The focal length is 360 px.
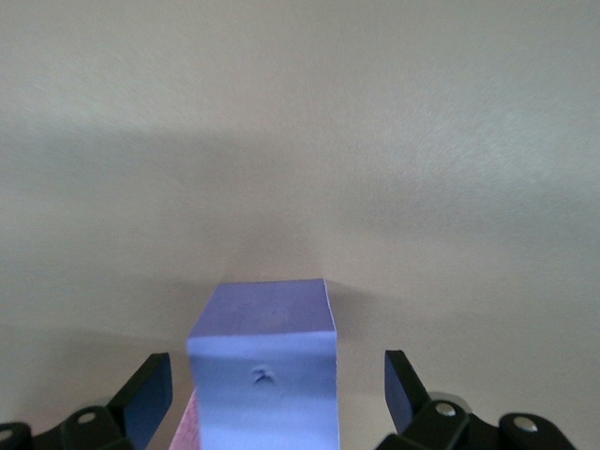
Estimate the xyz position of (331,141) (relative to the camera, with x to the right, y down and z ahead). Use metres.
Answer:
(0.015, -0.044, 0.186)

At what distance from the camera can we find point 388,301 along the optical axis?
20.4cm

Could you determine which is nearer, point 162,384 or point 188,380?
point 162,384

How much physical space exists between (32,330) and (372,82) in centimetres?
23.2

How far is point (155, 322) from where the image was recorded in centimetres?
20.3

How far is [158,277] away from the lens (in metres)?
0.20

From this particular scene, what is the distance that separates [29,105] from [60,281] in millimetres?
94

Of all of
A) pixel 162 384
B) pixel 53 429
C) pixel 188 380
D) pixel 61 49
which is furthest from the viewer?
pixel 188 380

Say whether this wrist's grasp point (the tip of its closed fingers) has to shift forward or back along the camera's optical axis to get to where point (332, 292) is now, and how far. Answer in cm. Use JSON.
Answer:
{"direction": "forward", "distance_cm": 3.9}

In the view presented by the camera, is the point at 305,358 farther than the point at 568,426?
No

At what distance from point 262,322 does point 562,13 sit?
20.5cm

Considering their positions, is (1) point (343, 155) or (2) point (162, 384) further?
(1) point (343, 155)

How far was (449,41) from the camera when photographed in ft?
0.58

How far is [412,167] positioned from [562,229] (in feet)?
0.30

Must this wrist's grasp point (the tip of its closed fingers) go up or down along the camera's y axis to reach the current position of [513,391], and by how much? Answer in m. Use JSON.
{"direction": "down", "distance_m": 0.039}

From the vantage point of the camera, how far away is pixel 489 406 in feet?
0.71

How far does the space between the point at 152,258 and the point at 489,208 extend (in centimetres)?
18.5

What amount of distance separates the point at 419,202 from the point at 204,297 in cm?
12.8

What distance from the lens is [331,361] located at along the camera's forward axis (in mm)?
147

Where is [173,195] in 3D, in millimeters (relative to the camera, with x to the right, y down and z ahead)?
(-68, -16, 191)

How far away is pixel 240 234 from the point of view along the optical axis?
19.5 cm

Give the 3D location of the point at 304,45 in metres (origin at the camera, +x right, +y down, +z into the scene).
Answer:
(0.001, -0.089, 0.177)

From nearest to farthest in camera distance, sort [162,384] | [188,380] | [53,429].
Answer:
[53,429]
[162,384]
[188,380]

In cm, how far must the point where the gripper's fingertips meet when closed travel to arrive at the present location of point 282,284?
4.4

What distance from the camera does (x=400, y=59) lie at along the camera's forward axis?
179 millimetres

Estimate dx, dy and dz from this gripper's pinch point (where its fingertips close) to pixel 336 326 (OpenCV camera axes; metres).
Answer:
(0.030, -0.003, 0.043)

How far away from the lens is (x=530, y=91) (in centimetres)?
18.2
